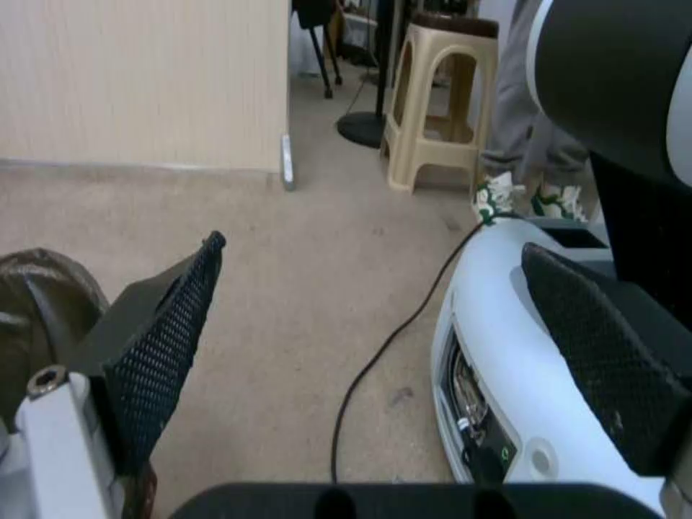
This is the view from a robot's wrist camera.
Query: Identify whichever of the spot at (360, 37) and the spot at (498, 403) lies farther from the camera.
Result: spot at (360, 37)
Query: Camera-to-spot at (463, 218) range in centimeters? Digits only.
Result: 117
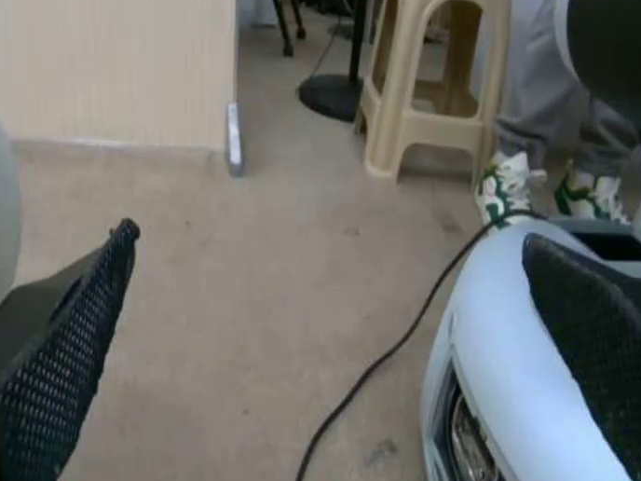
Query: Identify whichever of the spot at (403, 26) and the spot at (375, 359) lies farther from the camera.
Result: spot at (403, 26)
Query: Camera-to-spot at (270, 214) range in centimeters? Digits only.
Result: 104
